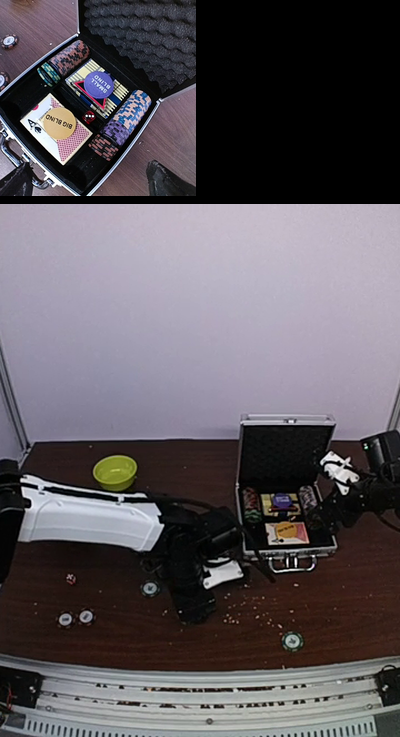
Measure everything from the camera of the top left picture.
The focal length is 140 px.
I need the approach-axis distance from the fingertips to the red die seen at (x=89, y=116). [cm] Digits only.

12.0

